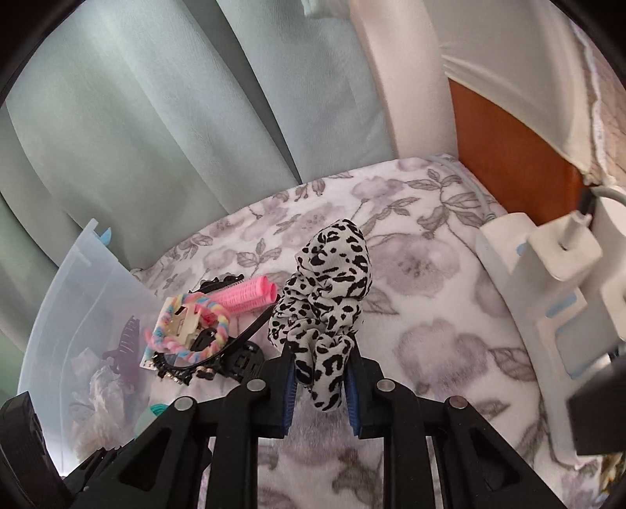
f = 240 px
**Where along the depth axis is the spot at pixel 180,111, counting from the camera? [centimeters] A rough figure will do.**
18

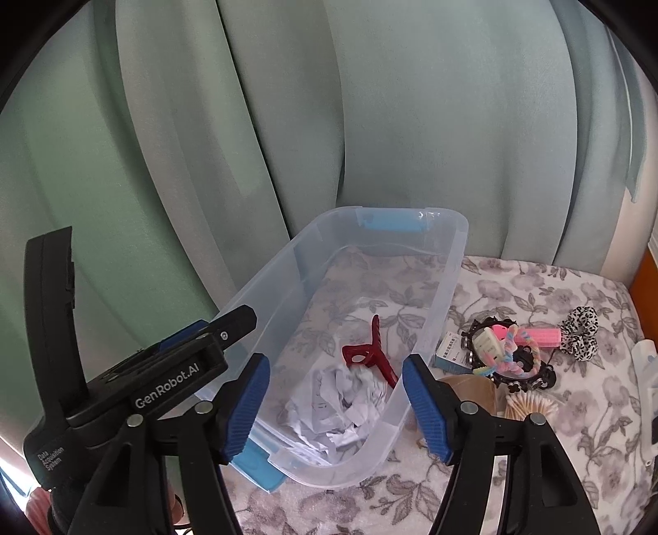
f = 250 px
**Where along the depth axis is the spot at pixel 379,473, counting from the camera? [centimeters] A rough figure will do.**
23

